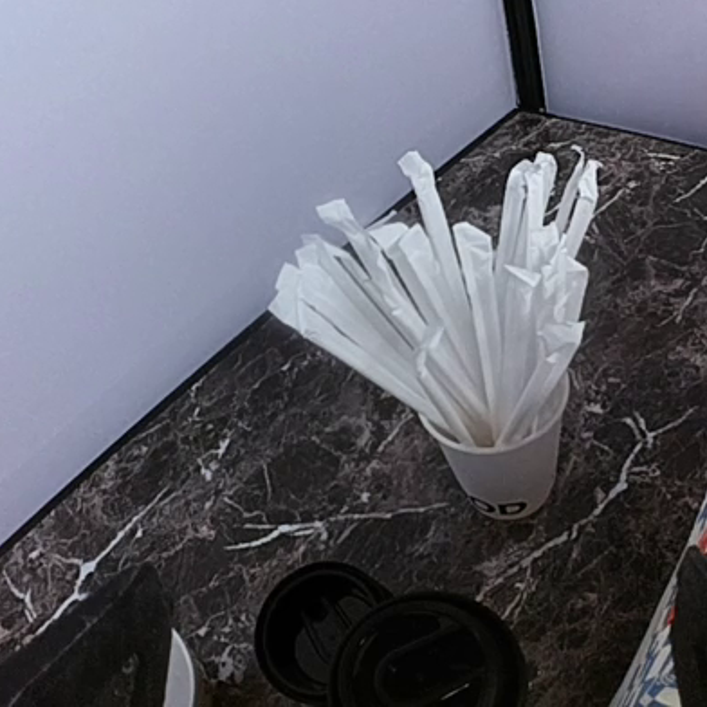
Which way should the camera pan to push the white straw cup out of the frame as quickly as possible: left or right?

left

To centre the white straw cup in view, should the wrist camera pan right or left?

right

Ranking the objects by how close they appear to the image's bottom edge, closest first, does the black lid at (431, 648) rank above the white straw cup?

yes

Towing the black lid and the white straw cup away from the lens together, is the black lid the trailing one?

yes

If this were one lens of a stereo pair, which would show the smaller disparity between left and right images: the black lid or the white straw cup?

the white straw cup

